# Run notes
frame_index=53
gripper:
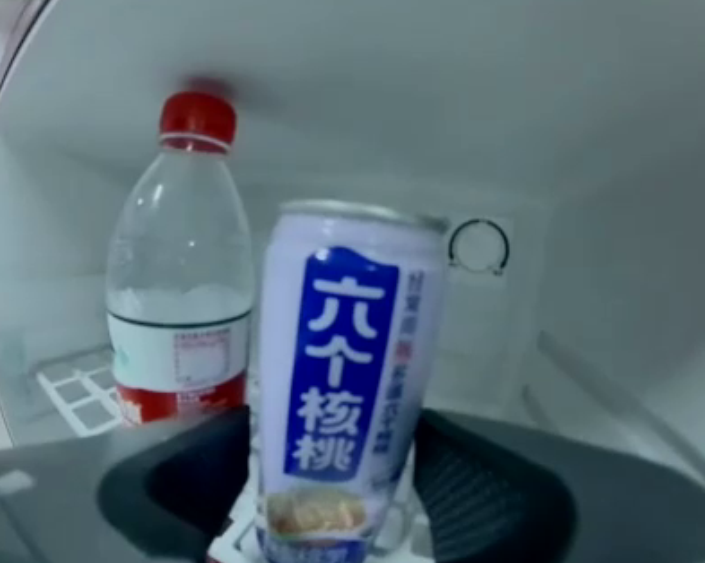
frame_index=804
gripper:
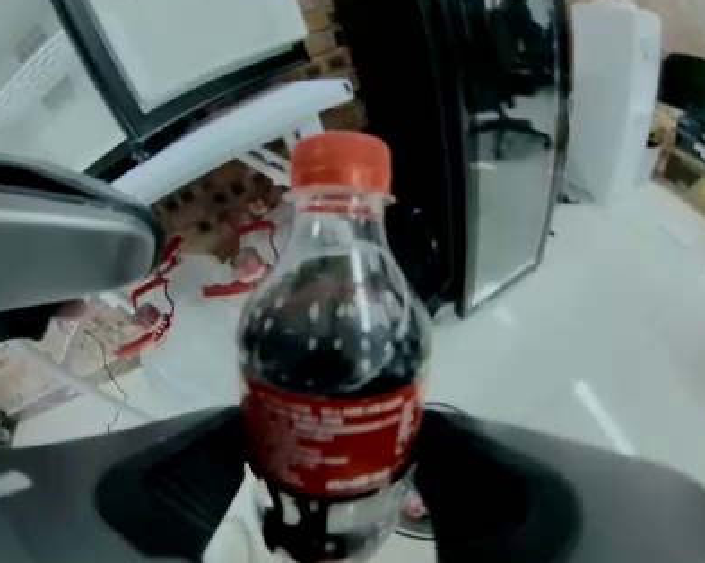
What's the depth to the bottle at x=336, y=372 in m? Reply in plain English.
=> I'd estimate 0.061 m.
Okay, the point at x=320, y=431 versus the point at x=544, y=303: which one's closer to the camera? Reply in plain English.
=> That would be the point at x=320, y=431.
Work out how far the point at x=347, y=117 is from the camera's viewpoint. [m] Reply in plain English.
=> It's about 0.767 m away.
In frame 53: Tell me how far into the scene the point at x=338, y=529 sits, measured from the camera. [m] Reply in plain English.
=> The point at x=338, y=529 sits about 0.066 m away.
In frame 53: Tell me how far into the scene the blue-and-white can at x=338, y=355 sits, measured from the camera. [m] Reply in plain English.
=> The camera is 0.061 m from the blue-and-white can at x=338, y=355.
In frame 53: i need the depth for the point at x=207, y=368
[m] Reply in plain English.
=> The camera is 0.090 m from the point at x=207, y=368.
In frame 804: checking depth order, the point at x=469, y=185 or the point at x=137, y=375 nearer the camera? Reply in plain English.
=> The point at x=469, y=185 is the nearer one.
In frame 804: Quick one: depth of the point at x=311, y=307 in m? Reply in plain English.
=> About 0.066 m.
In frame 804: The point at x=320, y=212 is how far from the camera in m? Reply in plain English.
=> 0.073 m from the camera.
